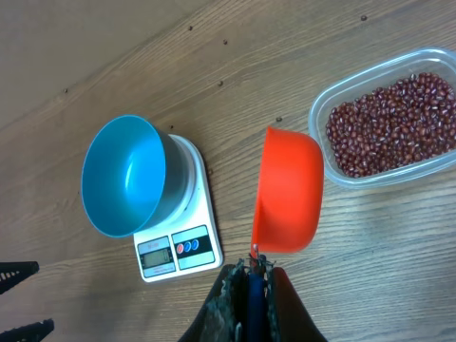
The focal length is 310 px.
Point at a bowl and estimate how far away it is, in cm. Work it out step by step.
Pixel: (431, 60)
Edge pixels: (377, 65), (420, 176)
Apparent size = √((420 - 377)² + (176 - 65)²) = 119 px
Real size ≈ 12.0 cm
Depth = focal length × real size / apparent size = 310 × 12.0 / 119 = 31.3 cm
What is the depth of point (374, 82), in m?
0.329
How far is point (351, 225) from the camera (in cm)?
37.1
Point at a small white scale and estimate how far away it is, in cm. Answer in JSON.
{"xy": [178, 250], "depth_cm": 46.0}
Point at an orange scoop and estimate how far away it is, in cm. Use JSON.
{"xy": [283, 229], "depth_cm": 10.9}
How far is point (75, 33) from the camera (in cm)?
54.4
